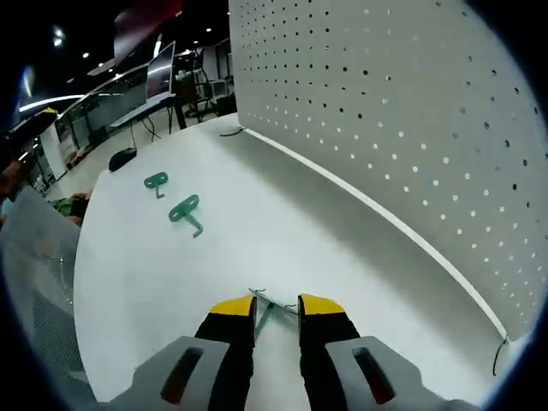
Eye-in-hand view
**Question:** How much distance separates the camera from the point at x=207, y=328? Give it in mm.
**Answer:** ~65mm.

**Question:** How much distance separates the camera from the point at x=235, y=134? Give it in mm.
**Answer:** ~386mm.

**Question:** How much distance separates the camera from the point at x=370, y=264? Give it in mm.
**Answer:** ~151mm.

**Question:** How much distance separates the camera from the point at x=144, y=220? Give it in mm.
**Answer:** ~200mm.

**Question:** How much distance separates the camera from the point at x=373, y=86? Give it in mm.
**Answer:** ~126mm.

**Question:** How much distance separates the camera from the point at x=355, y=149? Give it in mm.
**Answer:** ~189mm.

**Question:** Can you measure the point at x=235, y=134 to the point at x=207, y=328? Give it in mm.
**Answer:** ~401mm.

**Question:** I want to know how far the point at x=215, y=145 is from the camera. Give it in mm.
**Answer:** ~348mm.

